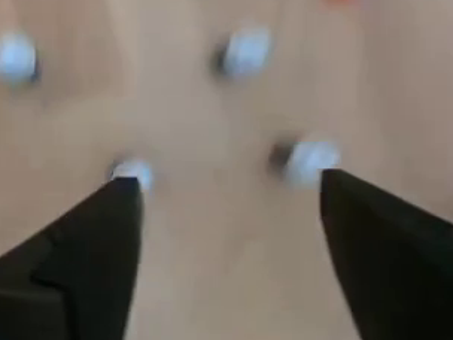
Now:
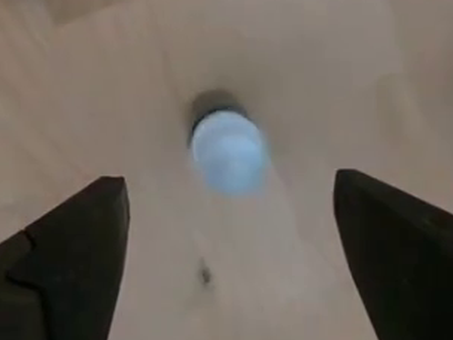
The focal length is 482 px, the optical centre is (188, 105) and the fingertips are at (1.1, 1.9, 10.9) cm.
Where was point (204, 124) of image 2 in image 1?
[117, 173]
